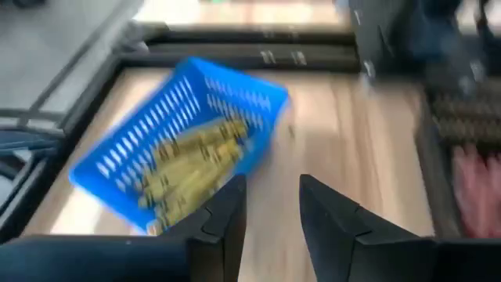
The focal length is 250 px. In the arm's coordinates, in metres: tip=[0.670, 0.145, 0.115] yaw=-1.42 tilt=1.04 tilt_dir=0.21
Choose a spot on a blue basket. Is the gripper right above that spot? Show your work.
Blue basket: pixel (207, 92)
Where the gripper would land: (281, 258)
Gap right in the image ≈ -0.065 m
Gap up in the image ≈ 0.162 m
Image right, in the arm's axes = (cos(yaw), sin(yaw)) = (cos(-1.42), sin(-1.42)) = (0.150, -0.989)
Image up, in the arm's axes = (-sin(yaw), cos(yaw)) = (0.989, 0.150)
Move = gap right × image right + gap up × image up = -0.065 × (0.150, -0.989) + 0.162 × (0.989, 0.150) = (0.150, 0.089) m
New position = tip + move = (0.670, 0.145) + (0.150, 0.089) = (0.820, 0.234) m
Distance to move = √(0.150² + 0.089²) = 0.174 m
Lined up (within 0.02 m)? 0.174 ≥ 0.02, so no
